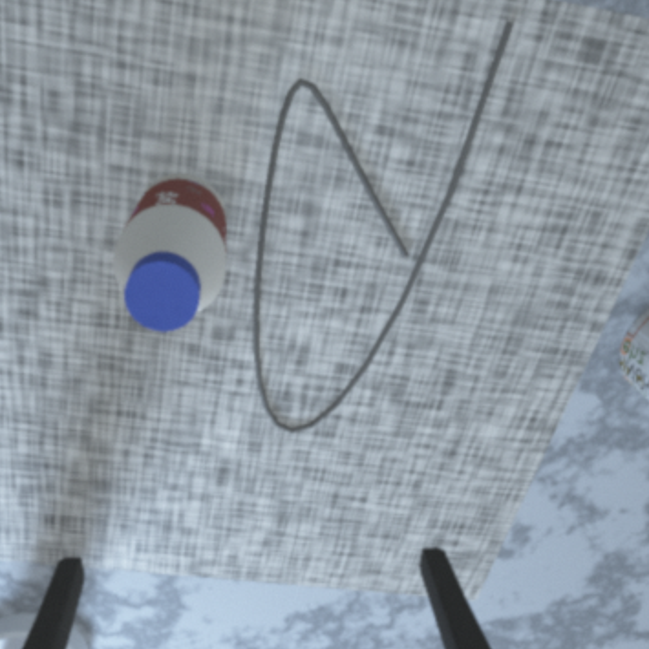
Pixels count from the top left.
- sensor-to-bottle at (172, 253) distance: 24.5cm
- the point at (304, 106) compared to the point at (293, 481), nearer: the point at (304, 106)
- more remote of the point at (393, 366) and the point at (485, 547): the point at (485, 547)
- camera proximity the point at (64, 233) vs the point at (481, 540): the point at (64, 233)
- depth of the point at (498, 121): 35.3cm
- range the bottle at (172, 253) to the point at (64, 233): 13.2cm
